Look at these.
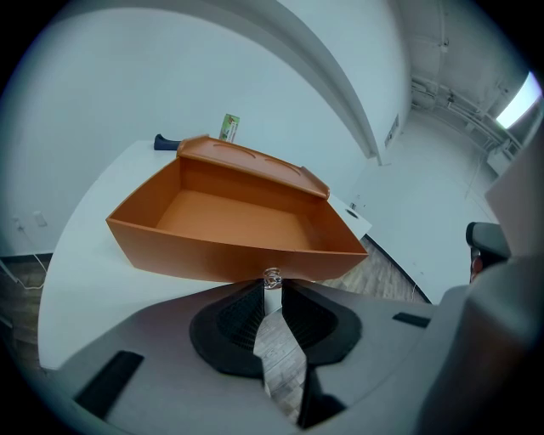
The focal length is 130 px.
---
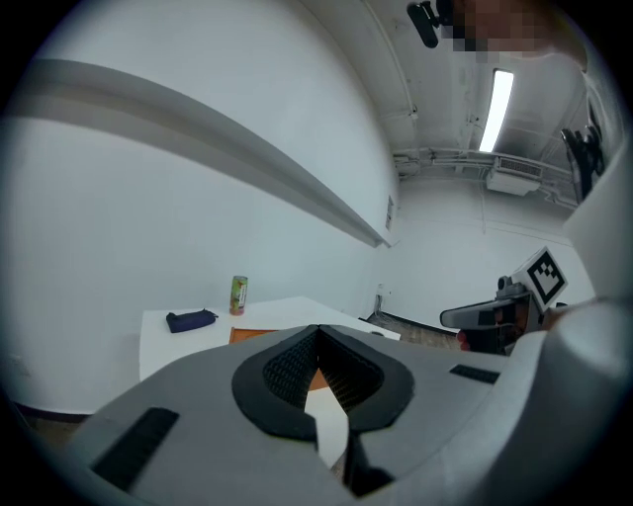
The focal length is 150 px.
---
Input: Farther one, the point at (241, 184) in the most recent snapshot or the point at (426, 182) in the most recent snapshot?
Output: Of the two, the point at (241, 184) in the most recent snapshot and the point at (426, 182) in the most recent snapshot, the farther is the point at (426, 182) in the most recent snapshot.
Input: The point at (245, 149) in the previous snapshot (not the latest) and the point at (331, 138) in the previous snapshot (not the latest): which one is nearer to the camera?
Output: Of the point at (245, 149) in the previous snapshot (not the latest) and the point at (331, 138) in the previous snapshot (not the latest), the camera is closer to the point at (245, 149) in the previous snapshot (not the latest).
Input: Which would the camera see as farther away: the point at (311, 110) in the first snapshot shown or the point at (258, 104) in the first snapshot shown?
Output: Of the point at (311, 110) in the first snapshot shown and the point at (258, 104) in the first snapshot shown, the one sitting further away is the point at (311, 110) in the first snapshot shown.
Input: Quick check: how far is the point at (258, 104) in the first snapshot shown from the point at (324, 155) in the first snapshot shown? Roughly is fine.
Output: Between the point at (258, 104) in the first snapshot shown and the point at (324, 155) in the first snapshot shown, the distance is 78cm.
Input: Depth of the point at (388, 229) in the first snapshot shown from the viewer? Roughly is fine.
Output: The camera is separated from the point at (388, 229) in the first snapshot shown by 198cm.
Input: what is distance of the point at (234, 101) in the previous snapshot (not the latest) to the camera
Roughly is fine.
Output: The point at (234, 101) in the previous snapshot (not the latest) lies at roughly 47cm from the camera.
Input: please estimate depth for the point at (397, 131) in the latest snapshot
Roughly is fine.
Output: The point at (397, 131) in the latest snapshot appears at a camera distance of 168cm.
